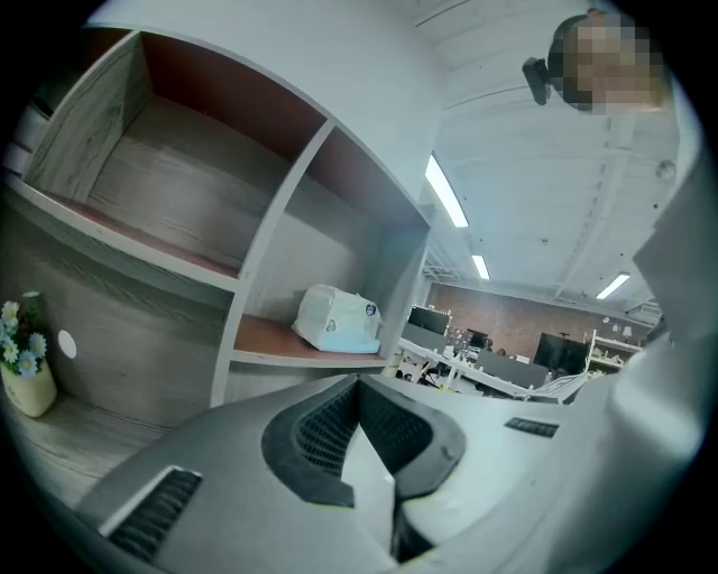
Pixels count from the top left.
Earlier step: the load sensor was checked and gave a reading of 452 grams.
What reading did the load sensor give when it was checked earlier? The load sensor gave a reading of 452 grams.
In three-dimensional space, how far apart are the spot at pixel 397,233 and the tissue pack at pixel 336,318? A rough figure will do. about 24 cm
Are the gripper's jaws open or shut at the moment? Closed, or nearly so
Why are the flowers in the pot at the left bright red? They aren't; they're blue and white
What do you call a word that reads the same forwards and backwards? A palindrome
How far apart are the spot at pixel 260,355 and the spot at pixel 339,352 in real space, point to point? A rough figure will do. about 12 cm
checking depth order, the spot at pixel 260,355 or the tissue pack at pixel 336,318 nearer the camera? the spot at pixel 260,355
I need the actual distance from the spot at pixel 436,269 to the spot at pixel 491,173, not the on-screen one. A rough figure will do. about 321 cm
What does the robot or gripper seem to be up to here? Possibly reaching toward the shelves; it's not certain
